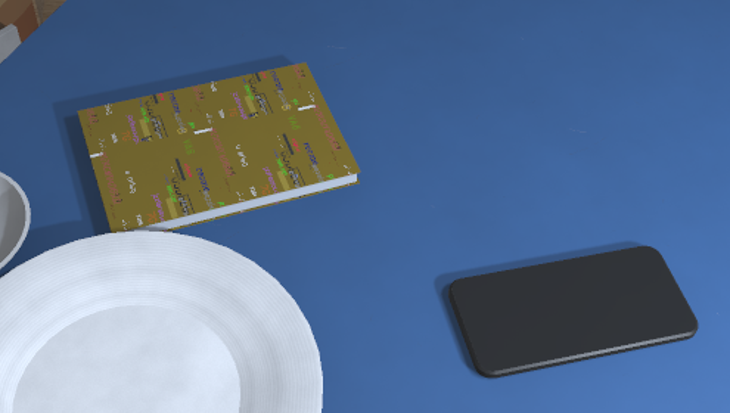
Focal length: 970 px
From the viewpoint of this photo, the surface at 664,279 is 66.9 cm away.
Measured point to point, the phone at 569,311 and the surface at 67,344 are 32.7 cm apart.
The photo places the surface at 527,351 at a depth of 62.5 cm.
The camera sees the book at 216,149 at a depth of 71.4 cm.
The camera depth at the plate at 120,406 is 58.7 cm.
The photo places the phone at 569,311 at a depth of 64.7 cm.
A straight line from the book at 216,149 to the surface at 143,344 would be 16.5 cm long.
